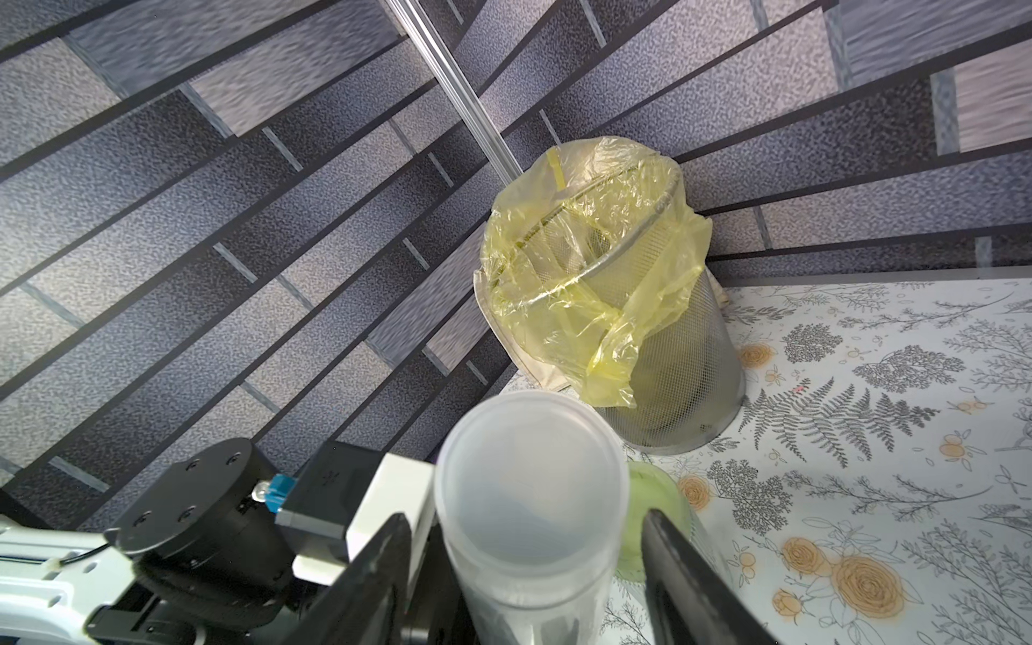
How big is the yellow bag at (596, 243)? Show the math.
Real size: about 27.2 cm
Edge pixels: (534, 360), (647, 148)
Apparent size = sqrt((647 - 534)^2 + (360 - 148)^2) = 240 px
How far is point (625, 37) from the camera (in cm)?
49.4
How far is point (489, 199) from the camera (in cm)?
80.2
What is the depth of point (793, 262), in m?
0.548
